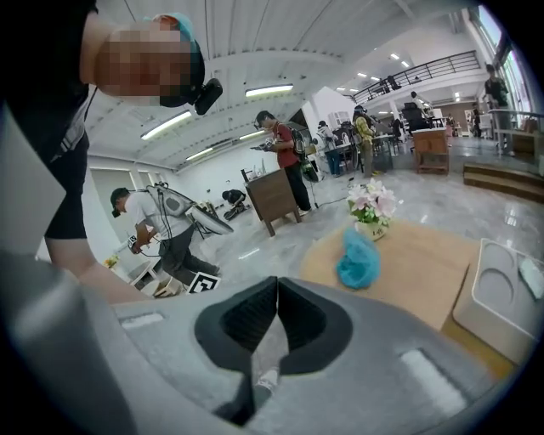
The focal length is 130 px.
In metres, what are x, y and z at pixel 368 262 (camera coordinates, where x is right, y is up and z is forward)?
(0.231, -0.119, 0.265)

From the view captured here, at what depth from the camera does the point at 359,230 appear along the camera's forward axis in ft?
1.19

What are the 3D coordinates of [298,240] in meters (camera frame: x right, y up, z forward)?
(0.266, -0.289, 1.381)

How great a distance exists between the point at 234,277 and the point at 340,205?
1.65 m

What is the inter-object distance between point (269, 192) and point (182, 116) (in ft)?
8.57

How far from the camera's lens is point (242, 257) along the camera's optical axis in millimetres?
1476

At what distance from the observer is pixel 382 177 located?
6.760ft

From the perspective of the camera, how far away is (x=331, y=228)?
1339 mm

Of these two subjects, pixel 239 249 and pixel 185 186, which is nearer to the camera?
pixel 239 249

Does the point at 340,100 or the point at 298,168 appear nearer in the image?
the point at 298,168

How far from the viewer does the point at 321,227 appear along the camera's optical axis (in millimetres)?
1434

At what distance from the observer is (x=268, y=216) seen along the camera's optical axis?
1588mm

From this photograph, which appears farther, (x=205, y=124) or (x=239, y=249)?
(x=205, y=124)

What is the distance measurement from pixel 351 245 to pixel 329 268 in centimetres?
11.0

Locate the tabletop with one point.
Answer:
(416, 254)

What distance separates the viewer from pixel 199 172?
4526 millimetres

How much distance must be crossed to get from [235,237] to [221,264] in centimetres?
69.9

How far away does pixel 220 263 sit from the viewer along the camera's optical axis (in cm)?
152.6
